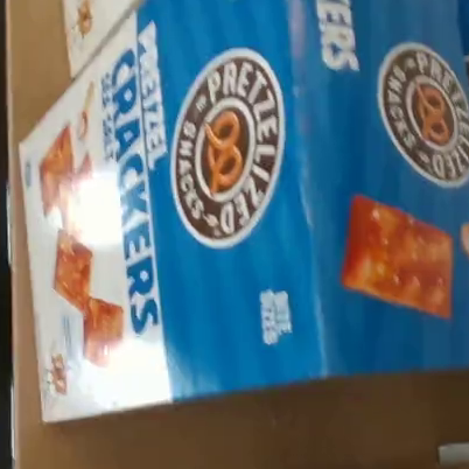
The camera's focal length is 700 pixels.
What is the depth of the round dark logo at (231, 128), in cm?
19.7
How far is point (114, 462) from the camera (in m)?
0.350
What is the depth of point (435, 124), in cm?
19.5
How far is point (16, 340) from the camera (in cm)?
34.0
